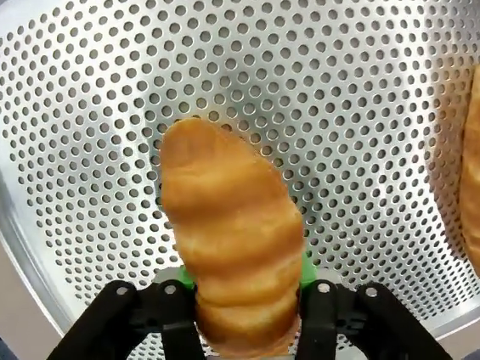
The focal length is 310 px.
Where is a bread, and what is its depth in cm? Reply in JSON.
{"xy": [231, 211], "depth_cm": 9.5}
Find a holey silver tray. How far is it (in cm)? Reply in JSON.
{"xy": [336, 59], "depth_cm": 13.0}
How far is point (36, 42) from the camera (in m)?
0.118
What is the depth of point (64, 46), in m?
0.120
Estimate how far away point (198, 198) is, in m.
0.095
